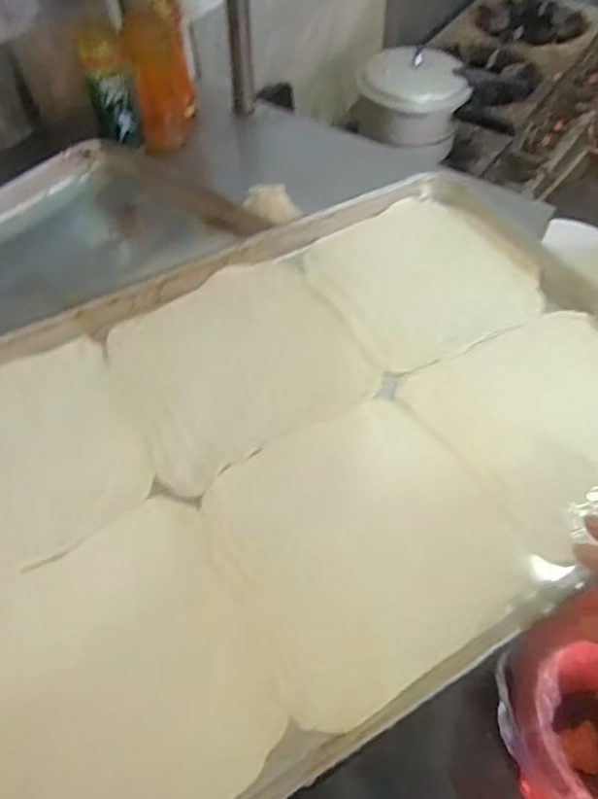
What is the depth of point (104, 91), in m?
0.845
